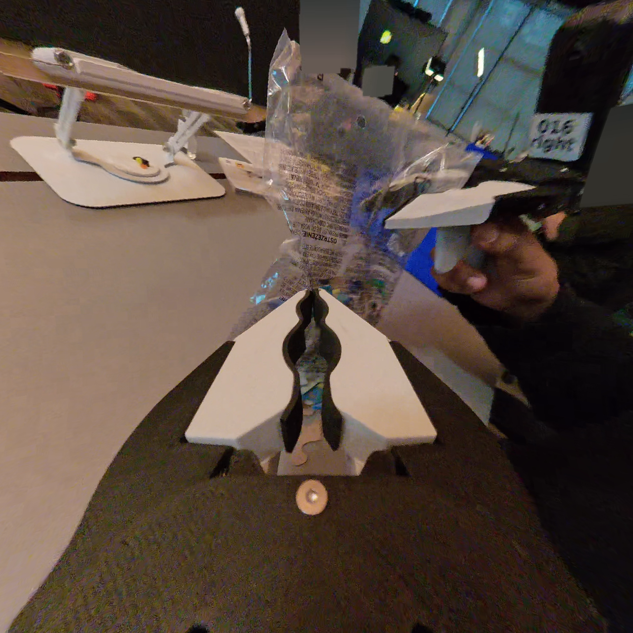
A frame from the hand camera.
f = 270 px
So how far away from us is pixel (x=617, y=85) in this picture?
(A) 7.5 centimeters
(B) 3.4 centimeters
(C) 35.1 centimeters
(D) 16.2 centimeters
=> D
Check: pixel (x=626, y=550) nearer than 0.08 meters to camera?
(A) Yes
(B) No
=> B
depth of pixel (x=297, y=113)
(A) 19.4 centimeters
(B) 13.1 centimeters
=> B
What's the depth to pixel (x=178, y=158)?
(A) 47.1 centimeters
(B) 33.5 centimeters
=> A
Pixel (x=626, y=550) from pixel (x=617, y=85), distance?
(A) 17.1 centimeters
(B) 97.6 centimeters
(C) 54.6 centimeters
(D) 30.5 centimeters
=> D
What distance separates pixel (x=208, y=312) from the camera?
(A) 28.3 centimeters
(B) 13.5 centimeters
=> A
